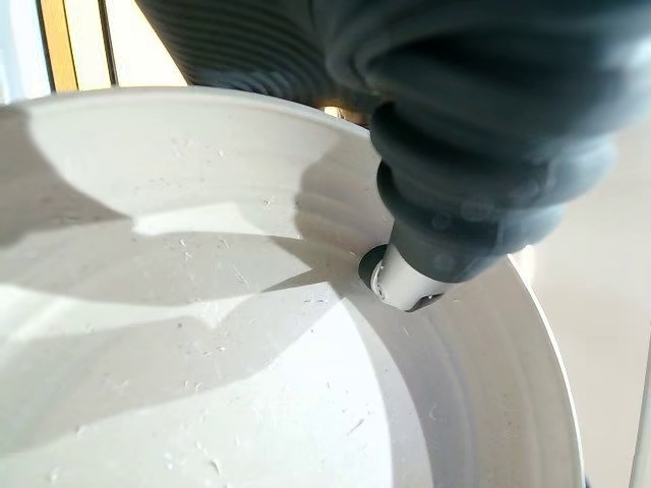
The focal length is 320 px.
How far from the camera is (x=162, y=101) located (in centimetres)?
6.6

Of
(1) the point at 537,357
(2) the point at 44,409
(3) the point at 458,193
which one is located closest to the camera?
(3) the point at 458,193

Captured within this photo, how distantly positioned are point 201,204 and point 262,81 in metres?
0.037

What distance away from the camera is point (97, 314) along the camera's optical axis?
82 millimetres

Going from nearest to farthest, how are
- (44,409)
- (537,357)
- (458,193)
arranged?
(458,193) → (44,409) → (537,357)

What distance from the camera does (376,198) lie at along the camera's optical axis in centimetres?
9.9

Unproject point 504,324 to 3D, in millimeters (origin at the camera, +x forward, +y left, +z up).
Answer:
(103, -56, -20)

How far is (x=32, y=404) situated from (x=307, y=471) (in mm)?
69

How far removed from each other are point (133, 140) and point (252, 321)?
0.055 meters

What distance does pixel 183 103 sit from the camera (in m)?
0.068

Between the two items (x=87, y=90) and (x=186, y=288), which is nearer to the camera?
(x=87, y=90)

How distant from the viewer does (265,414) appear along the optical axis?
87 millimetres

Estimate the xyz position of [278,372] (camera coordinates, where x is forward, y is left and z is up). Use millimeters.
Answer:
(93, 16, -32)

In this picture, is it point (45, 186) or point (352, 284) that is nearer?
point (45, 186)

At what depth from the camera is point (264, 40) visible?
0.078m

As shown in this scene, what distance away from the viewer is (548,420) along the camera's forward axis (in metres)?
0.098

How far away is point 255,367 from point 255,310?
0.65 inches

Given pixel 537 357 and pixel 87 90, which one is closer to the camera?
pixel 87 90

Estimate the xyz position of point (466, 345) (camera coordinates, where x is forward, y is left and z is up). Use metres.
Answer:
(0.109, -0.046, -0.028)

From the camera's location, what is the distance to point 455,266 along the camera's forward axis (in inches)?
2.48

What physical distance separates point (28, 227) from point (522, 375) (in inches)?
5.45

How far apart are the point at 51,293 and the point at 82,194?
0.026 meters

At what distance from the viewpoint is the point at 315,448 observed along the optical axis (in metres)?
0.089
